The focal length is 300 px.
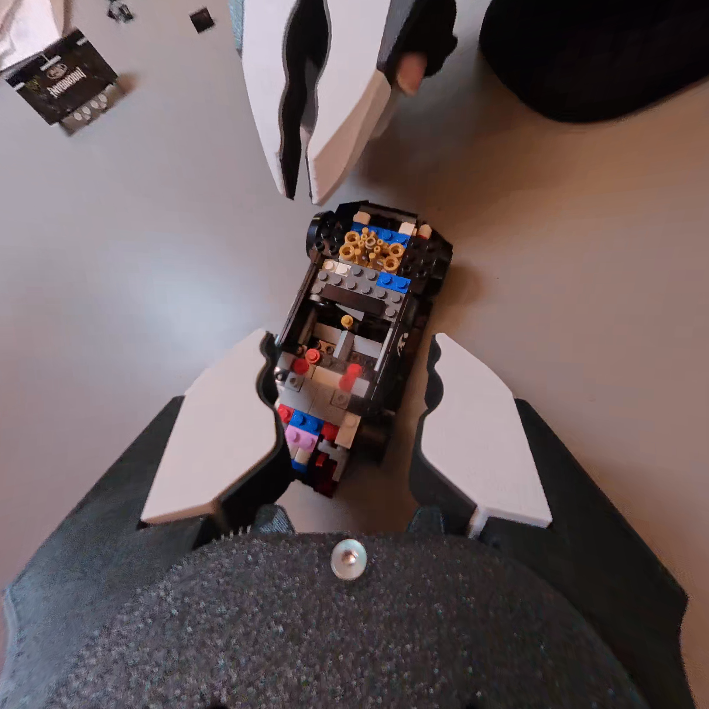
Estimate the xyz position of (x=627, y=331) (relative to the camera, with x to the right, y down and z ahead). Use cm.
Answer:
(14.4, -1.2, 15.7)

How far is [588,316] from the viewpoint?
16.2 centimetres

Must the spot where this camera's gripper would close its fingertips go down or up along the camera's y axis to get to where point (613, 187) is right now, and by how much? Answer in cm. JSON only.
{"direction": "up", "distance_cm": 8.9}

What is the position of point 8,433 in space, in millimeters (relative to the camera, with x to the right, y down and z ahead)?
(-215, 49, 185)

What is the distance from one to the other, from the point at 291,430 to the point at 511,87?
0.259 m

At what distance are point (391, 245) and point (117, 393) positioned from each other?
0.610 feet

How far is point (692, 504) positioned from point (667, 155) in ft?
0.635

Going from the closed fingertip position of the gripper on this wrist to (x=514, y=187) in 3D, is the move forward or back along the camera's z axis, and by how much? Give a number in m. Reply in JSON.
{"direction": "forward", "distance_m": 0.041}

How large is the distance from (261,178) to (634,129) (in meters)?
0.239

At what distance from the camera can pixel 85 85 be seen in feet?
0.751

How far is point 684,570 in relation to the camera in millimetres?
131

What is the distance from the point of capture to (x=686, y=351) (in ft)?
0.497

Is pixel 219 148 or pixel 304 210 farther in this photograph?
pixel 219 148

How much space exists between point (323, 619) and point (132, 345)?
0.675ft

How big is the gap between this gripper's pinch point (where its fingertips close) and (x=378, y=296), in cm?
2.4

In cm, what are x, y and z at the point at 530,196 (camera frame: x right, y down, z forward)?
(10.7, -9.6, 18.1)

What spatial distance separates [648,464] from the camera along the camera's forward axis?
14.2 centimetres

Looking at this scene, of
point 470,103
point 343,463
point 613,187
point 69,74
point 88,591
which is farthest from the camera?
point 69,74

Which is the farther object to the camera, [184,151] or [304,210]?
[184,151]

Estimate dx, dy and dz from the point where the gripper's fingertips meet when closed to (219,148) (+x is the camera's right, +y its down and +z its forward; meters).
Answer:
(-0.098, -0.142, 0.075)

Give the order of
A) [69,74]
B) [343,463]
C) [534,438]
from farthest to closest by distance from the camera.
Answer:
[69,74], [343,463], [534,438]

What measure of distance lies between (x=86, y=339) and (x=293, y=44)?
0.204 m

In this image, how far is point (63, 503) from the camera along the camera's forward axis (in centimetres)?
17.1

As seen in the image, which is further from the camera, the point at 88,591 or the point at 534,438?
the point at 534,438

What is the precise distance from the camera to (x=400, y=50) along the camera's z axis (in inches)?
4.50

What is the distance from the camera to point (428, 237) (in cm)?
15.8

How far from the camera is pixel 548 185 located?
0.182 metres
